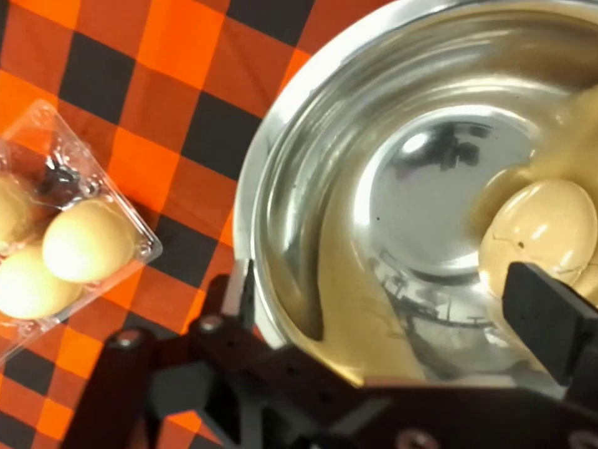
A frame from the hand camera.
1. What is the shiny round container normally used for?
Mixing or holding food.
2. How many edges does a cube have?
A cube has twelve edges.
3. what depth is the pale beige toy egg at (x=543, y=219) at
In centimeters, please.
It's roughly 22.5cm from the lens.
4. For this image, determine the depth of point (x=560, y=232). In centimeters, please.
22.2cm, roughly.
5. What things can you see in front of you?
Eggs, a clear plastic carton, a metal bowl, a checkered cloth and my gripper.
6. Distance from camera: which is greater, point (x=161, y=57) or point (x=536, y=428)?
Probably point (x=161, y=57).
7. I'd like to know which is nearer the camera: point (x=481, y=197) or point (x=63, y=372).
Point (x=481, y=197).
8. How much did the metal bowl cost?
I can't tell the bowl's price from a photo.
